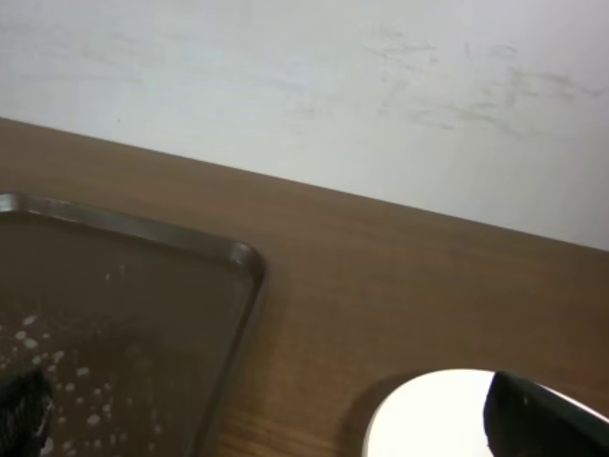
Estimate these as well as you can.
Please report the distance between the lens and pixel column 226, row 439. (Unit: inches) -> 10.7
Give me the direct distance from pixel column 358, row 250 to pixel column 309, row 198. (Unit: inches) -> 4.9
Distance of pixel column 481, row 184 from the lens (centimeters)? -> 60.7
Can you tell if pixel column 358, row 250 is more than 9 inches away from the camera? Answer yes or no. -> yes
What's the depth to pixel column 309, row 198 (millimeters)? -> 598
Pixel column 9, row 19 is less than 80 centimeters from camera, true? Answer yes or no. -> yes
